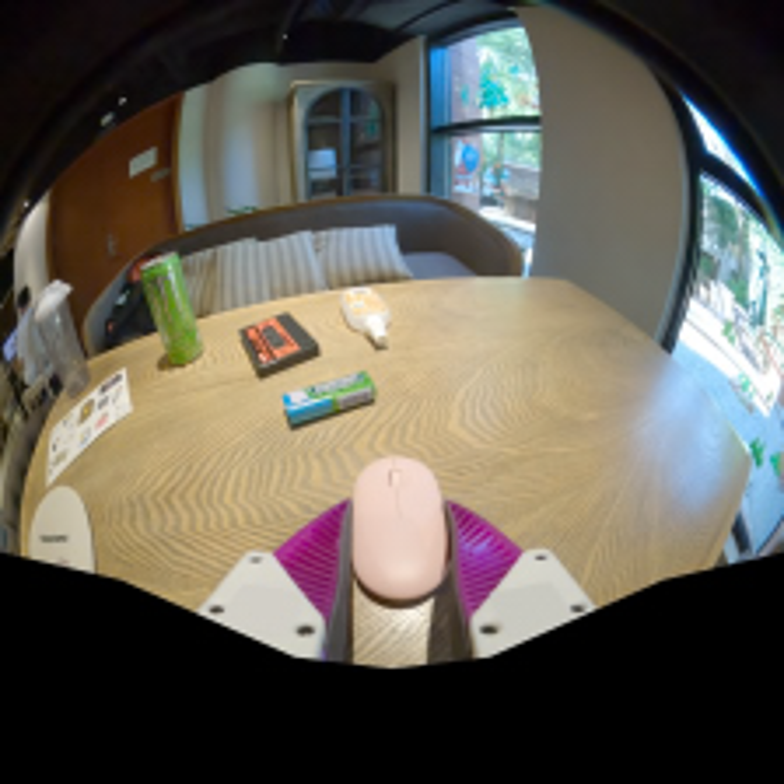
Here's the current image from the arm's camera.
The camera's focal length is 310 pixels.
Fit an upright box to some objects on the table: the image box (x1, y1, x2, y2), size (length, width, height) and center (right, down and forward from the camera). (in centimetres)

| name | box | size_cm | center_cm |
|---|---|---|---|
| green toothpaste box | [284, 371, 374, 424] | [8.1, 2.7, 2.3] | [-5.6, 1.0, 27.5] |

